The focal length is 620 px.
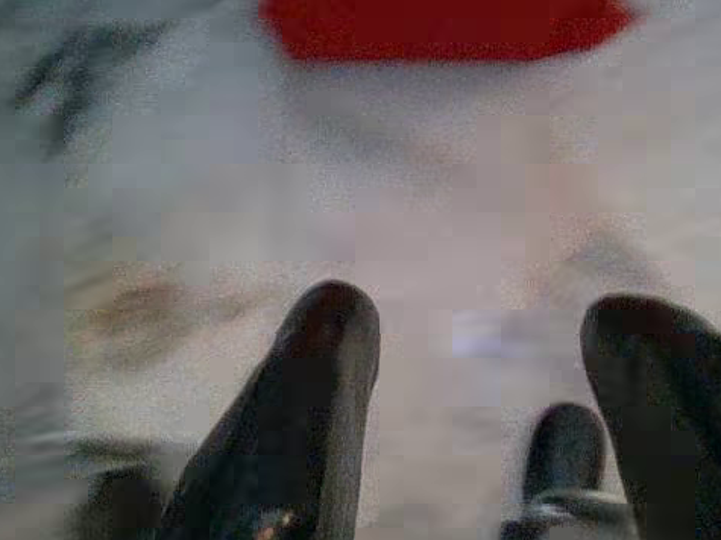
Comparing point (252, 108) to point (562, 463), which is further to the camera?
point (252, 108)

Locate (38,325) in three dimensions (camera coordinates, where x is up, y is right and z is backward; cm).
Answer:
(-7.5, -43.4, -85.6)

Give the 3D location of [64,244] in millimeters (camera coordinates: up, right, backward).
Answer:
(34, -399, -855)

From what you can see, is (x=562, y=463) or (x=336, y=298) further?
(x=562, y=463)

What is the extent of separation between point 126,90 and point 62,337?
342 mm

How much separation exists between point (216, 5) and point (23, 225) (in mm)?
401

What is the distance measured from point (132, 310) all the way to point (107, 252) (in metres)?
0.090

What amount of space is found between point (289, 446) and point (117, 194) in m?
0.846

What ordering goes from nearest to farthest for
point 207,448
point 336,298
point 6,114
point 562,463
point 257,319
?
point 207,448, point 336,298, point 562,463, point 257,319, point 6,114

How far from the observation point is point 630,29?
0.604 m

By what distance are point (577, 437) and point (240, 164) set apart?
20.20 inches

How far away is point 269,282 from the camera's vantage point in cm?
73.2

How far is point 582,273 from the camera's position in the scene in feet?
1.940

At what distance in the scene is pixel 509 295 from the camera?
0.612 m

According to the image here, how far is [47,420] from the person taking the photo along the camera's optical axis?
0.833 m

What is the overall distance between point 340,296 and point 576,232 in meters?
0.549

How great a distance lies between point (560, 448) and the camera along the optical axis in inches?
21.88

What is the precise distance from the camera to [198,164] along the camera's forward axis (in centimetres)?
80.7

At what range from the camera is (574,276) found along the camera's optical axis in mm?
593

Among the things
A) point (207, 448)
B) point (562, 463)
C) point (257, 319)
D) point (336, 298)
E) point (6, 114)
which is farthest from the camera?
point (6, 114)

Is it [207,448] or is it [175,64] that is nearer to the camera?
[207,448]

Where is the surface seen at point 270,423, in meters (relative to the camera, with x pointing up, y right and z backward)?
(-0.016, -0.009, -0.064)

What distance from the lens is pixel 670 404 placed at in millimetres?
69
